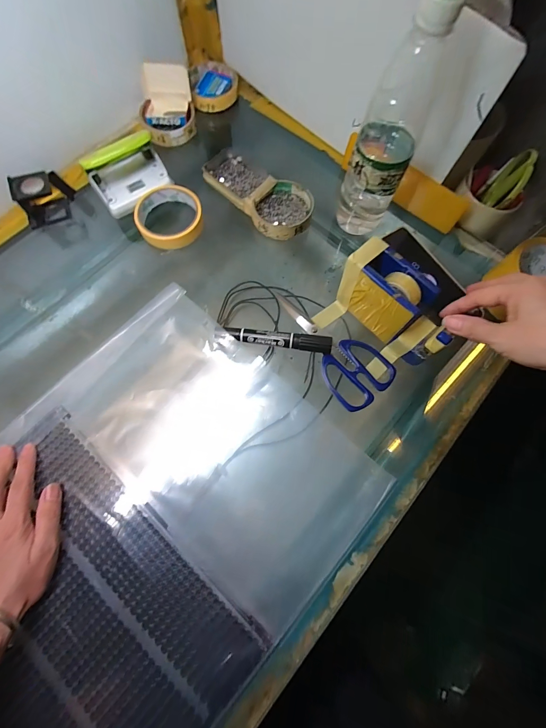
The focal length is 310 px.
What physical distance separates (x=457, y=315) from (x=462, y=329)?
0.055 ft

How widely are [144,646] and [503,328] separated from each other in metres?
0.435

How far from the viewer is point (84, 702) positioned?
0.925 feet

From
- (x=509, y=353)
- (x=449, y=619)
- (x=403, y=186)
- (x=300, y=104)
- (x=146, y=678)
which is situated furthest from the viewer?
(x=449, y=619)

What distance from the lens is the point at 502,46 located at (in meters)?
0.270

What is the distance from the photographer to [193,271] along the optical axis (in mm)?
709

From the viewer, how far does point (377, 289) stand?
328 millimetres

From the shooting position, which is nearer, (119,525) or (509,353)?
(509,353)

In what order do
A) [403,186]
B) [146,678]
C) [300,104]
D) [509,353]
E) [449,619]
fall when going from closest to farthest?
[509,353] → [146,678] → [403,186] → [300,104] → [449,619]

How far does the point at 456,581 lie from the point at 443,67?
1.293 metres

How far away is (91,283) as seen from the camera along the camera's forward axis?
60.5 cm

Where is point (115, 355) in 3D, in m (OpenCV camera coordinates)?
(-0.186, -0.010, 0.363)

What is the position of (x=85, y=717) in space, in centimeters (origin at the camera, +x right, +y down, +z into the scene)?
(-17.1, 32.1, 27.9)

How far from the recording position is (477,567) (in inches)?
38.57

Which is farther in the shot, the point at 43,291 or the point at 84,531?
the point at 43,291

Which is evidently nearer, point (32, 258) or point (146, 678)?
point (146, 678)

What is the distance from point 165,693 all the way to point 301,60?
2.742ft

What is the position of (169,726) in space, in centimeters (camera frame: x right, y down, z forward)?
(-9.3, 32.6, 27.7)

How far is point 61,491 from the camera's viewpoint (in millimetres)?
329

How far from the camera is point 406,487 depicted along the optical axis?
13.52 inches

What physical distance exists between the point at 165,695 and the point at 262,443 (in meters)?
0.296

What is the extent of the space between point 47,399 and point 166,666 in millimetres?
300

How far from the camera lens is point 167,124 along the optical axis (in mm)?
462
